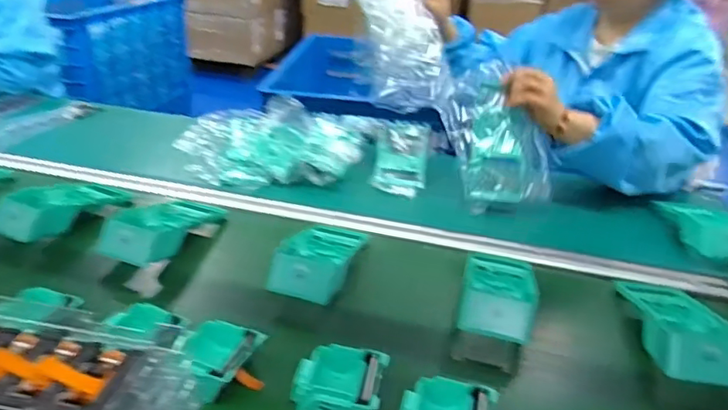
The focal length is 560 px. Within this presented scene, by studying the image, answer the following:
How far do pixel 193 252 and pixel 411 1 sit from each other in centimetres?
61.5

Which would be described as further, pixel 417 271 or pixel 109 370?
pixel 417 271

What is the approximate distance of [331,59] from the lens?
1966mm

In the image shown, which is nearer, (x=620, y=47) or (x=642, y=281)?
(x=642, y=281)

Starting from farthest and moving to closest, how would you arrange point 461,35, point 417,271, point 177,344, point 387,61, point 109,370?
point 461,35 > point 387,61 > point 417,271 > point 177,344 > point 109,370

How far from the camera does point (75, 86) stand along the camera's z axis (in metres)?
1.981

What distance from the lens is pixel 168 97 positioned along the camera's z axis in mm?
2489

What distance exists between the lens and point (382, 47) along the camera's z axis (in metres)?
1.038

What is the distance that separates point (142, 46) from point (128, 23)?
0.108 m

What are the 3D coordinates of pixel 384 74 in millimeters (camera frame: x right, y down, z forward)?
(36, -238, 1059)

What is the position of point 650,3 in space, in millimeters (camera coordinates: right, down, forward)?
(535, -375, 1108)

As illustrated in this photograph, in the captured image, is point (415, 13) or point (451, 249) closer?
point (451, 249)

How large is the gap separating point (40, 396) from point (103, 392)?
1.45 inches

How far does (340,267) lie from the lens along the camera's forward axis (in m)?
0.695

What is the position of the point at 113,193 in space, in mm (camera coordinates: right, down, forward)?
(-389, -18, 862)

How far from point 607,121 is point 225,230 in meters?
0.628

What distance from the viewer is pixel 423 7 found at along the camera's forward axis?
1.092 metres

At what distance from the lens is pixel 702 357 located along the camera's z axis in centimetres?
61.7

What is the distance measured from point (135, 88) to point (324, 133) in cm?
152.1

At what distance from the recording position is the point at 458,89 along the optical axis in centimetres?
95.8

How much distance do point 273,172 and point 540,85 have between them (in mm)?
457

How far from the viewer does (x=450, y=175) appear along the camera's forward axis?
42.20 inches

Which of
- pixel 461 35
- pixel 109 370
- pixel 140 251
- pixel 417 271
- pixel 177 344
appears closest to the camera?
pixel 109 370
